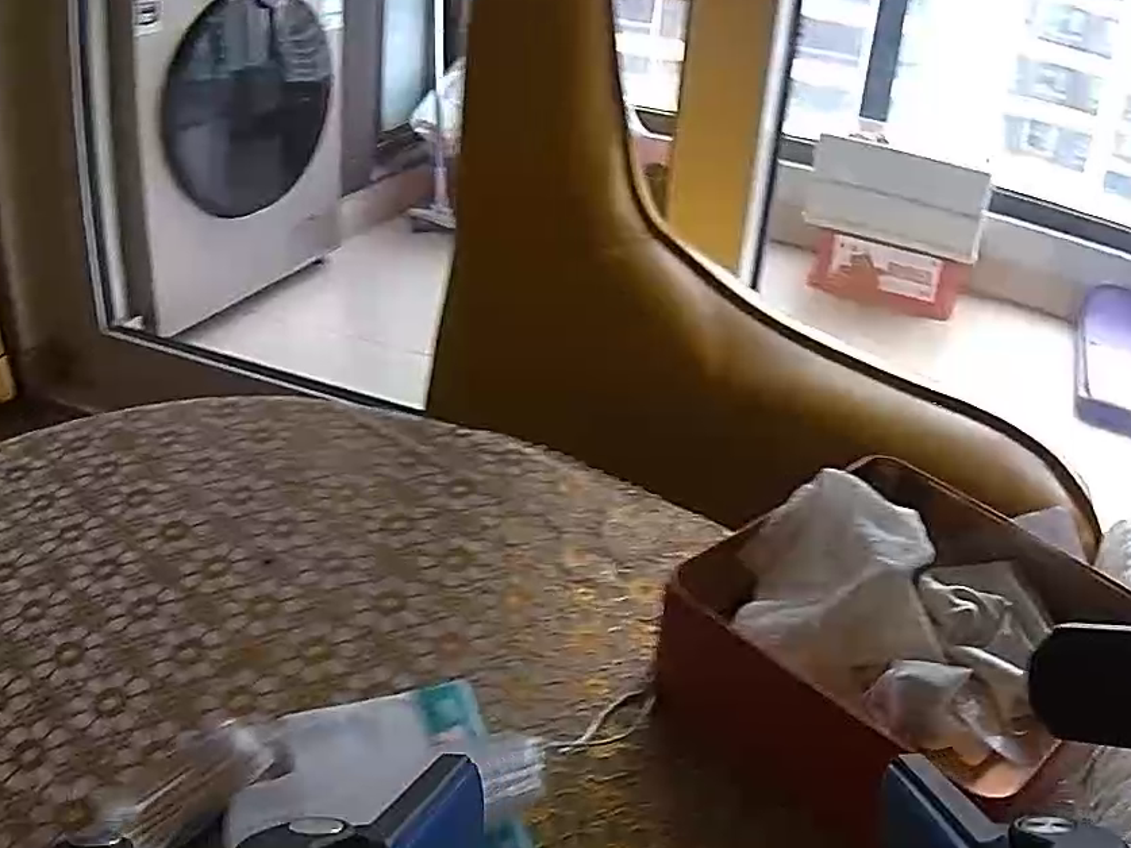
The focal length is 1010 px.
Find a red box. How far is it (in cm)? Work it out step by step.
Location: (892, 277)
Edges: (815, 258), (960, 294)
Span in pixels = √((960 − 815)² + (294 − 258)²) = 149 px
Actual span ≈ 34.3 cm
Distance = focal length × actual span / span in pixels = 1010 × 34.3 / 149 = 232.5 cm
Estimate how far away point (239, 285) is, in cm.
186.5
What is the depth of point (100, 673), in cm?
42.7
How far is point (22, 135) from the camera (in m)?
1.243
